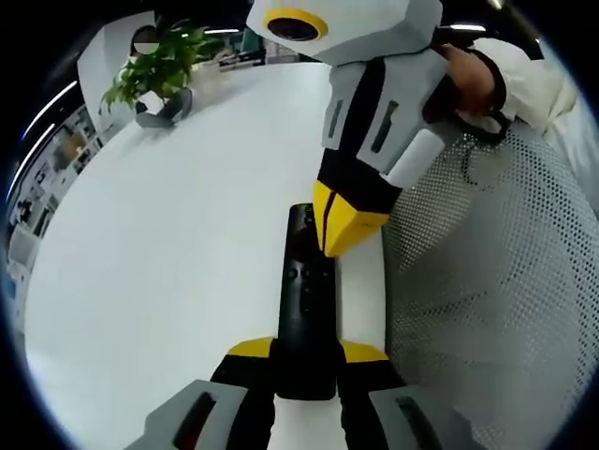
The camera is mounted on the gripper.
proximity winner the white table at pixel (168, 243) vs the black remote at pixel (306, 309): The black remote
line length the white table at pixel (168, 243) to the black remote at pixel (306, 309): 156 mm
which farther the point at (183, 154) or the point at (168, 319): The point at (183, 154)
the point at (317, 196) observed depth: 131 mm
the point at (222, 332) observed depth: 127 mm
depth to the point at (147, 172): 248 mm
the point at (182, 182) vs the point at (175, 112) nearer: The point at (182, 182)
